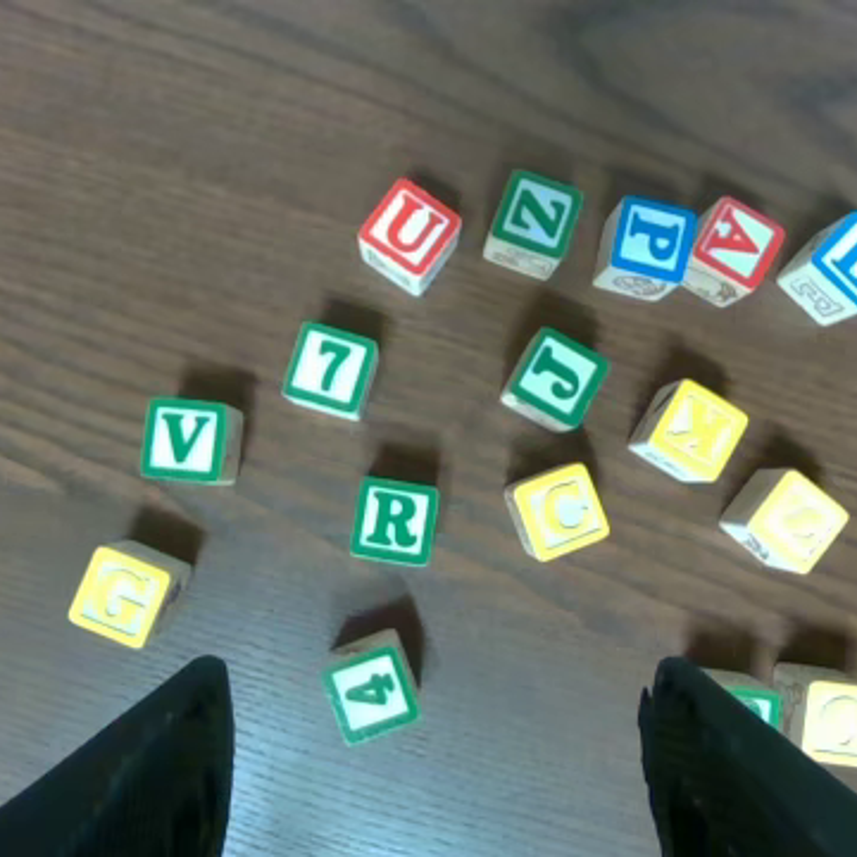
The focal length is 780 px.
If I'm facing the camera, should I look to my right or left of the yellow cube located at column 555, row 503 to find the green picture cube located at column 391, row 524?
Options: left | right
right
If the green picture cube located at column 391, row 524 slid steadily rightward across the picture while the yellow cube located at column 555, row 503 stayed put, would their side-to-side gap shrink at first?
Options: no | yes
yes
